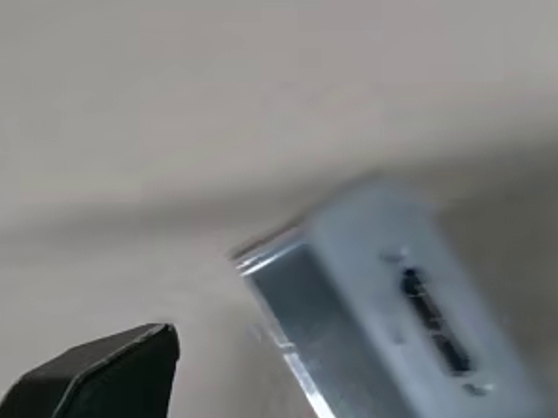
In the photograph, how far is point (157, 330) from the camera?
0.325 feet

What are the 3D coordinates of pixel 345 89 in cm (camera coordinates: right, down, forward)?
(1.2, -2.2, 13.9)

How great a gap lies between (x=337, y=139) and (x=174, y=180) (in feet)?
0.097

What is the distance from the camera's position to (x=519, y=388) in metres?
0.086

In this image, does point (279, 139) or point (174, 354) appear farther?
point (279, 139)

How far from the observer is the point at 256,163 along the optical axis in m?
0.135

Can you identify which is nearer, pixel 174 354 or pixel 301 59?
pixel 174 354

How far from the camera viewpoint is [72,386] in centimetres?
7.4

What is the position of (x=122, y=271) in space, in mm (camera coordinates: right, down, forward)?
(-26, 11, 128)

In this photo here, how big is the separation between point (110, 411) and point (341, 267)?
0.032 m

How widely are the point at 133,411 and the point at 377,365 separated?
29 millimetres

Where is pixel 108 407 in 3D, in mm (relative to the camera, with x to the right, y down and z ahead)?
(-18, 21, 79)

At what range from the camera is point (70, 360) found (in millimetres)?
83

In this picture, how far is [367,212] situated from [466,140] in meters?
0.045

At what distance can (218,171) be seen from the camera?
0.441ft

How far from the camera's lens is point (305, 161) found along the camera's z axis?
0.134 metres

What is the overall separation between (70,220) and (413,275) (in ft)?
0.218

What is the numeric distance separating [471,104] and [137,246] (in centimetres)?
6.4

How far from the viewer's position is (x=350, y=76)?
0.140 metres

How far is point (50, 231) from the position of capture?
0.435 feet
